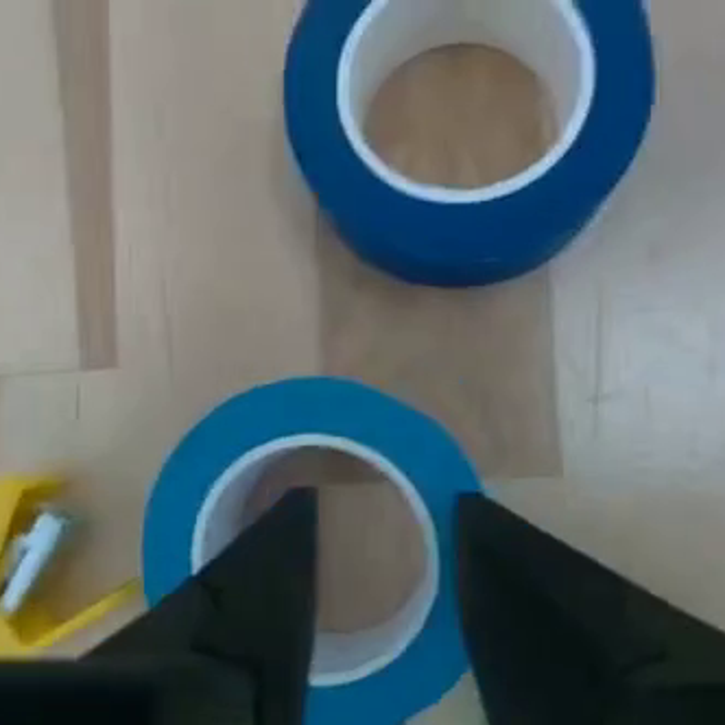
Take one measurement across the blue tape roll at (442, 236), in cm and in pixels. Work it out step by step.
Real size: about 5.8 cm
Edge pixels: (291, 143), (638, 143)
Apparent size = 638 - 291 = 347 px
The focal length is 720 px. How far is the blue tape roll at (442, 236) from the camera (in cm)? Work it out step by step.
Distance from the camera = focal length * real size / apparent size = 720 * 5.8 / 347 = 12.0 cm
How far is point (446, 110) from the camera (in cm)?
14.3
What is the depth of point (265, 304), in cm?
14.8
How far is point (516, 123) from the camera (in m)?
0.141
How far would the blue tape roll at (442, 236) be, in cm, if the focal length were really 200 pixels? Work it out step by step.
Distance from the camera = focal length * real size / apparent size = 200 * 5.8 / 347 = 3.3 cm
